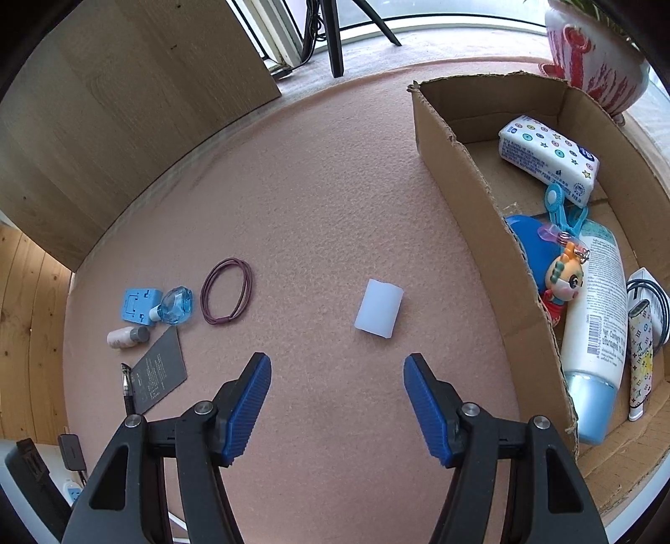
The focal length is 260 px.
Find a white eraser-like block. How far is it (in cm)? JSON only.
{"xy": [379, 308], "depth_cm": 14.1}
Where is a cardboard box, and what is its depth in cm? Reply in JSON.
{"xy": [473, 188], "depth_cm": 10.1}
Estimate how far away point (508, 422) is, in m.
0.066
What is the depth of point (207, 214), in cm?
22.3
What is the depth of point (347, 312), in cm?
15.7
